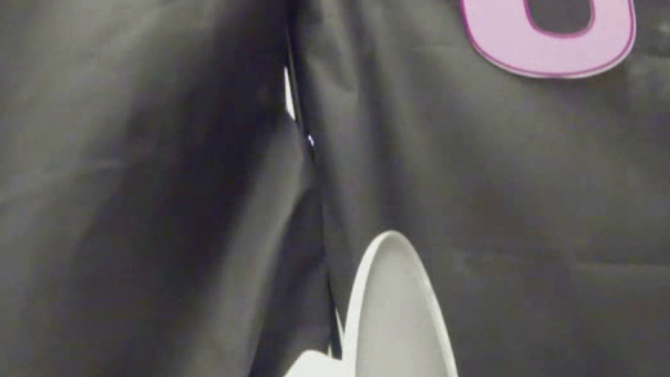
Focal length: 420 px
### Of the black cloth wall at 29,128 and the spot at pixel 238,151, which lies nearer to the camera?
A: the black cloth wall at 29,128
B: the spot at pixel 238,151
A

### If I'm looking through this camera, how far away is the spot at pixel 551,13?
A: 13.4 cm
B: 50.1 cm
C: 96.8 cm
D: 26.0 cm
B

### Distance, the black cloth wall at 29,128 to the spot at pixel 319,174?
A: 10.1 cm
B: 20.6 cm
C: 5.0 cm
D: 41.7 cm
D

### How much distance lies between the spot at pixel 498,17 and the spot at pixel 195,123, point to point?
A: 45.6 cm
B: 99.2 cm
A

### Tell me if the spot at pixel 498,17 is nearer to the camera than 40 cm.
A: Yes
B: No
B

